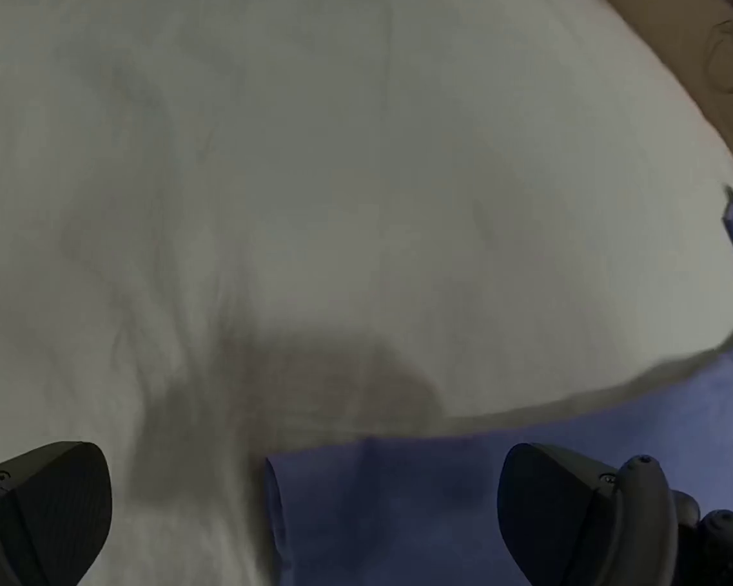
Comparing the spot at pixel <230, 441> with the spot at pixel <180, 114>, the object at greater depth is the spot at pixel <180, 114>.
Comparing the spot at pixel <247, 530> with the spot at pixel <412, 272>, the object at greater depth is the spot at pixel <412, 272>.
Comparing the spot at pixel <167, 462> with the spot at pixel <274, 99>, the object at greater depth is the spot at pixel <274, 99>.
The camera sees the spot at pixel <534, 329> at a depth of 13.9 centimeters.
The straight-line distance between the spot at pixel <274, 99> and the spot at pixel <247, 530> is 17.6 centimeters.
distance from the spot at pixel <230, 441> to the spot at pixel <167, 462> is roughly 2.1 centimeters
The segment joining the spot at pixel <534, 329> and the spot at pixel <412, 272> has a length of 5.6 centimeters.
